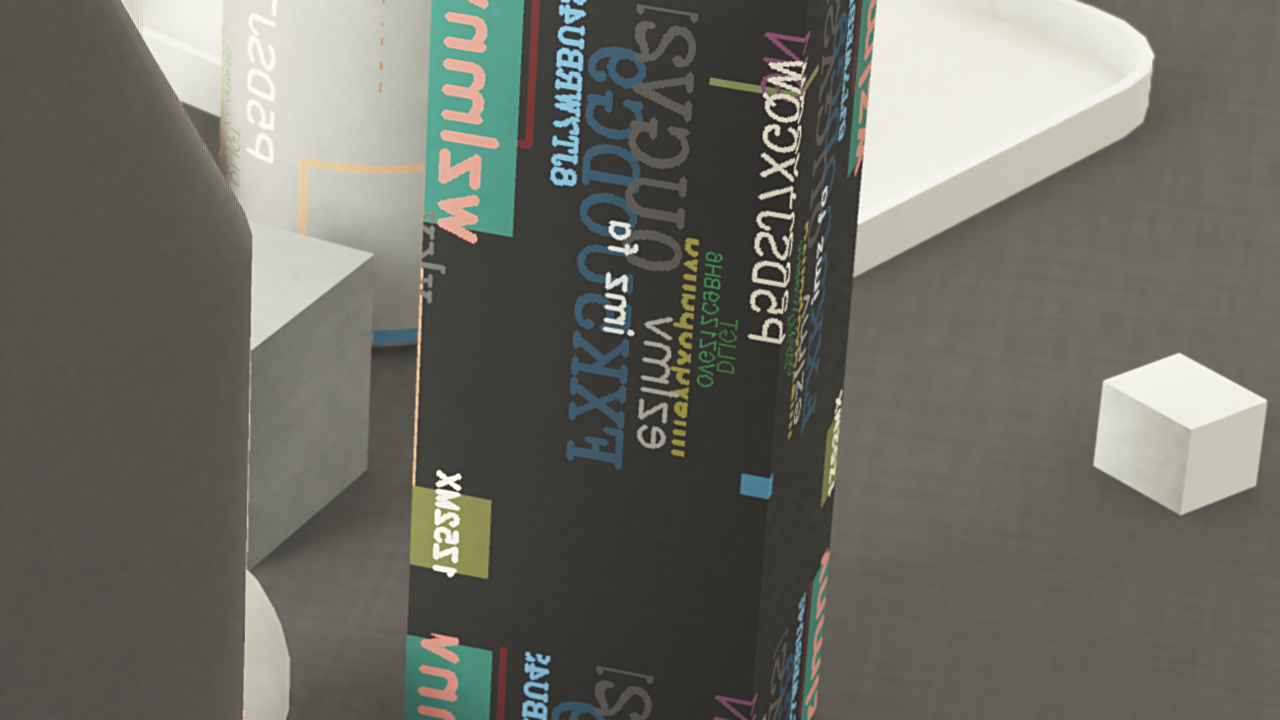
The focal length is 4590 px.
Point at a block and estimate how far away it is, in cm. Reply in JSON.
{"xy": [1180, 433], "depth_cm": 106.8}
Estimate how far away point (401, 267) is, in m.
1.11
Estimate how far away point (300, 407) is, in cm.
103.2
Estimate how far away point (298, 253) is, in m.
1.04
